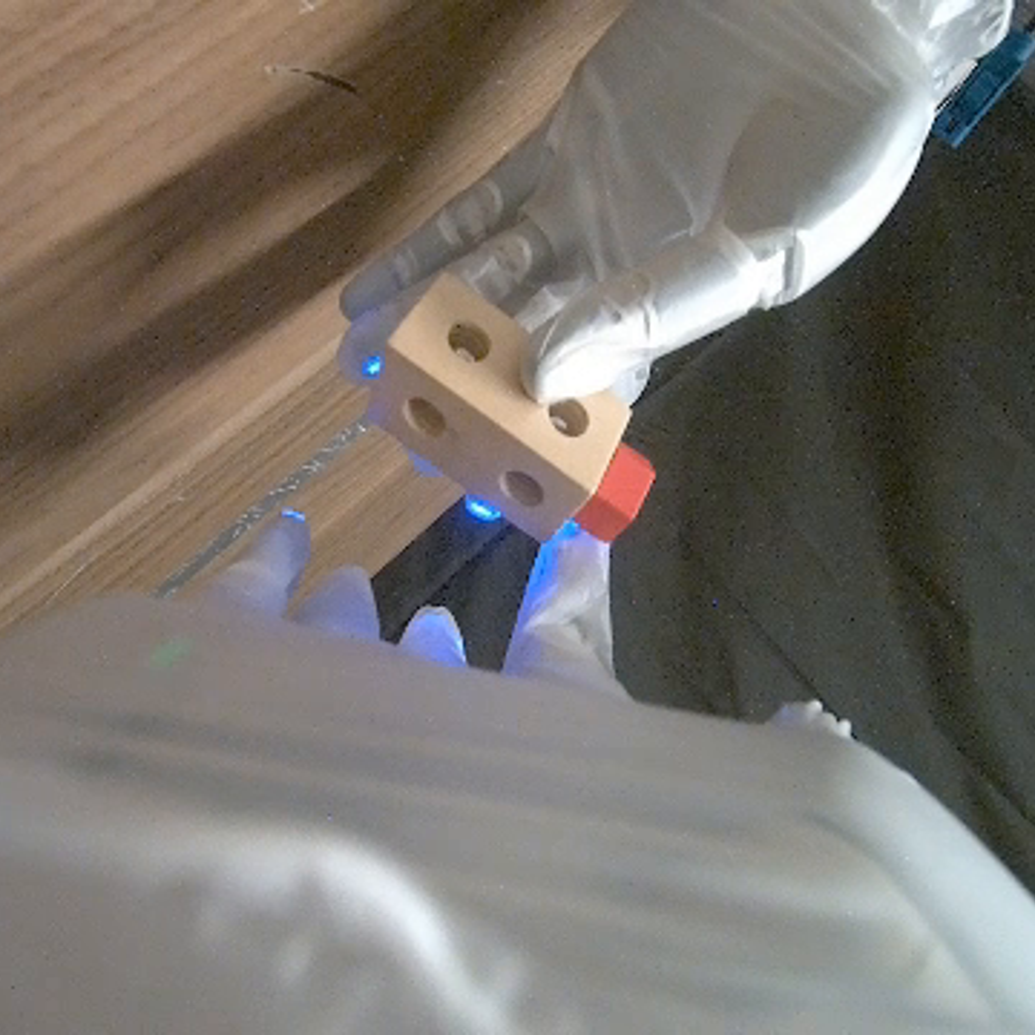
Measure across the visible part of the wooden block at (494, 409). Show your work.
Real size ≈ 5.9 cm
Opposite edges: (393, 333), (598, 487)
Size in pixels = √((598 - 393)² + (487 - 333)²) = 256 px
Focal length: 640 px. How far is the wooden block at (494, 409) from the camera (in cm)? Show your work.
Distance = focal length × real size / size in pixels = 640 × 5.9 / 256 = 14.8 cm
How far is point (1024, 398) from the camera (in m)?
0.757
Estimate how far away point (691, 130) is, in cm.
19.0
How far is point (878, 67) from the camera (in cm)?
16.6
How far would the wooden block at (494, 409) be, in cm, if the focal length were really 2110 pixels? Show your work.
Distance = focal length × real size / size in pixels = 2110 × 5.9 / 256 = 48.6 cm
